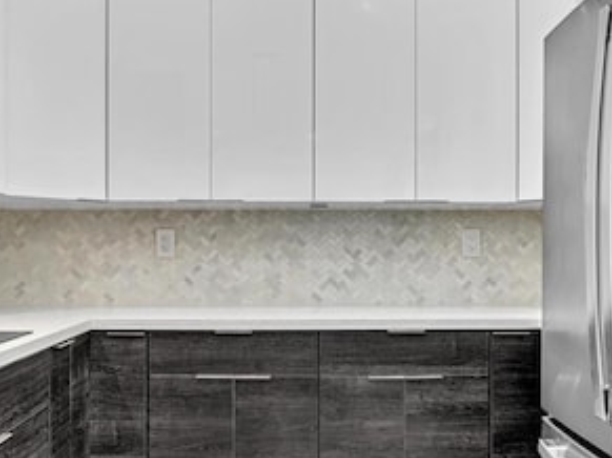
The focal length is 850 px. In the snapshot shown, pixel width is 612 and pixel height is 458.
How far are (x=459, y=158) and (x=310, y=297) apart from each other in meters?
0.86

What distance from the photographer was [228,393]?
9.49ft

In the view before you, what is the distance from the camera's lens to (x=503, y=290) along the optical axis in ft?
11.8

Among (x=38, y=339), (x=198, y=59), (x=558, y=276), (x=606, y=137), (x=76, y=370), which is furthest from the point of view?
(x=198, y=59)

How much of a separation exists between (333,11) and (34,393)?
1.79 meters

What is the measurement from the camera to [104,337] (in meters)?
2.89

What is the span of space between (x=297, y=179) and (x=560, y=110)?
55.3 inches

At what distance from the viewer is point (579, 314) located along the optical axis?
68.4 inches

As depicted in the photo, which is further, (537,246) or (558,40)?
(537,246)

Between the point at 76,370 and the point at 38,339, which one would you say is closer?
the point at 38,339

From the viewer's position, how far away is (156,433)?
2.87m

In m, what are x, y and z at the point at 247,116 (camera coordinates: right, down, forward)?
(-0.22, -0.42, 3.20)

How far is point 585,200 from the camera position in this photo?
1.64 metres

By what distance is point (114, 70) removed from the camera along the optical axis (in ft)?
10.4

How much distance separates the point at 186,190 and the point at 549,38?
1.59 meters

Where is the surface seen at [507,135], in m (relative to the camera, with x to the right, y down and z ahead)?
(0.76, -0.35, 3.23)

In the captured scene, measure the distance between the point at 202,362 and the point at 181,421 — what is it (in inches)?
8.5

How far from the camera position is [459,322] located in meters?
2.94

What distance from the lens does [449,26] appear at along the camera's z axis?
127 inches

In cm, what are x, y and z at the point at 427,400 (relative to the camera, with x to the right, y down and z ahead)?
(42, 59, 291)

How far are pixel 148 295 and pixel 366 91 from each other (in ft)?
4.03

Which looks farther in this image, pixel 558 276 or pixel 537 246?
pixel 537 246

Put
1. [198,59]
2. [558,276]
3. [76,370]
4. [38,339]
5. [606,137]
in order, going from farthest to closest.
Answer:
[198,59] → [76,370] → [38,339] → [558,276] → [606,137]
